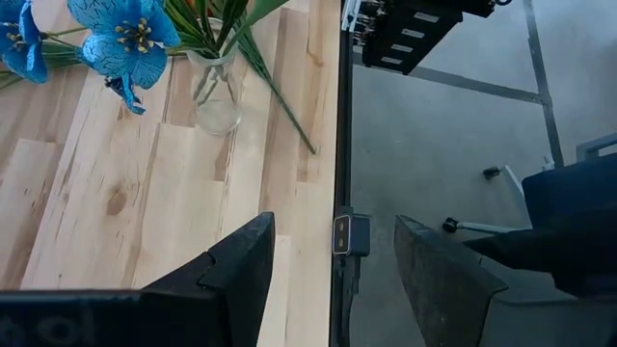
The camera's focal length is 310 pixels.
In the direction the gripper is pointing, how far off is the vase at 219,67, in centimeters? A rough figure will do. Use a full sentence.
Depth-wise, along the approach, the vase at 219,67 lies in front of the fingers by 20 cm.
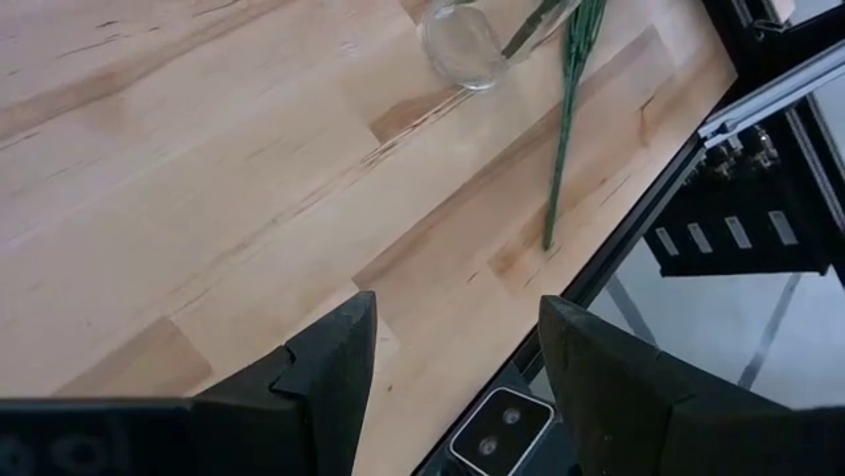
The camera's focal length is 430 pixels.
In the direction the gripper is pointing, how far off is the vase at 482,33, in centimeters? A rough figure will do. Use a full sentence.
Depth-wise, along the approach, the vase at 482,33 lies in front of the fingers by 20 cm.
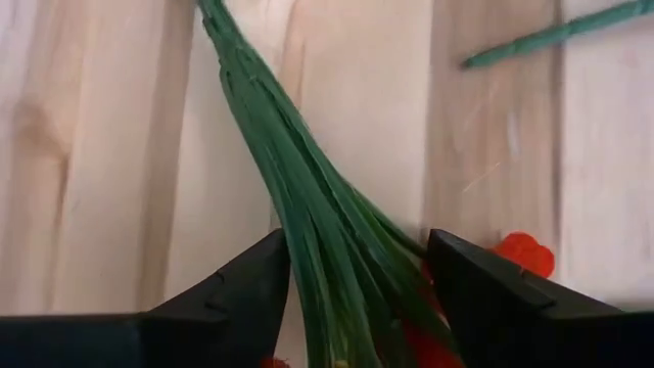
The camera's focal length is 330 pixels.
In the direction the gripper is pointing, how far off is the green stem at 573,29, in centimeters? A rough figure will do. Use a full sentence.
Depth-wise, along the approach, the green stem at 573,29 lies in front of the fingers by 2 cm.
